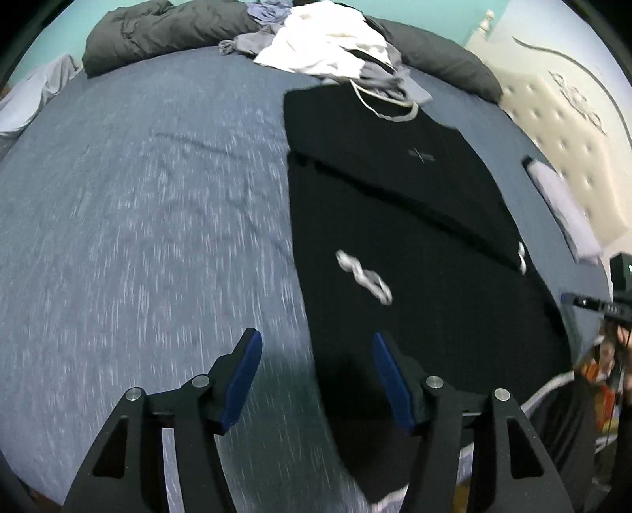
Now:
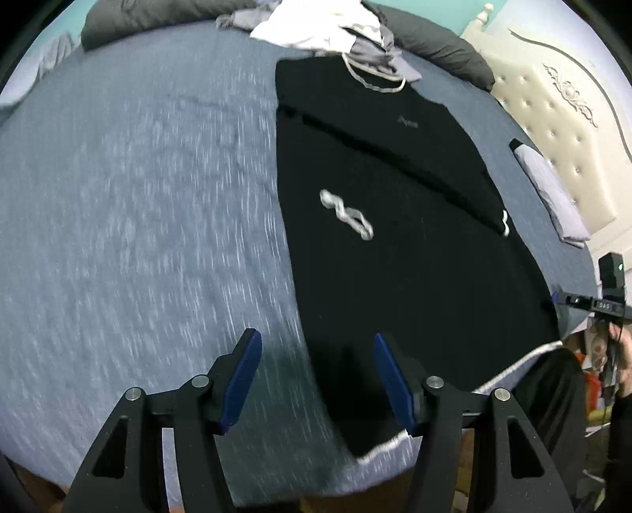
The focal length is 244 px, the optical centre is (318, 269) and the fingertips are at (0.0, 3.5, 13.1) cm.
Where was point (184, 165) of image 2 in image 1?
[193, 225]
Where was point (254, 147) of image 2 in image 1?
[265, 201]
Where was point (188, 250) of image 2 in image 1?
[205, 323]
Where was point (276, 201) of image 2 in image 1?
[292, 265]
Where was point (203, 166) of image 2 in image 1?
[213, 226]
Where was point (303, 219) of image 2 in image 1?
[319, 277]
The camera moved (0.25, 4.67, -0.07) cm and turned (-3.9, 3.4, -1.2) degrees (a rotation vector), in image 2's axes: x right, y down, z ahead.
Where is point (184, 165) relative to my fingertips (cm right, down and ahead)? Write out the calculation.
Same point in image 1: (193, 225)
Lens distortion: too large to triangulate
Estimated depth: about 20.9 cm
Right of the camera: about -14.0 cm
Down from the camera: about -10.8 cm
Offset = (right, down, depth) - fingertips = (-14.0, -10.8, 20.9) - (0.0, 3.5, 13.1) = (-14.0, -14.3, 7.8) cm
Is that point where the fingertips would close? no
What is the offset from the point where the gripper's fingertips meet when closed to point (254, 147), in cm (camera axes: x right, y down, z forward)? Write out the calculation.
Same point in image 1: (265, 201)
Lens distortion: too large to triangulate
Estimated depth: about 24.5 cm
Right of the camera: about -7.4 cm
Down from the camera: about -13.8 cm
Offset = (right, down, depth) - fingertips = (-7.4, -13.8, 24.5) - (0.0, 3.5, 13.1) = (-7.4, -17.3, 11.4) cm
Is that point where the fingertips would close? no
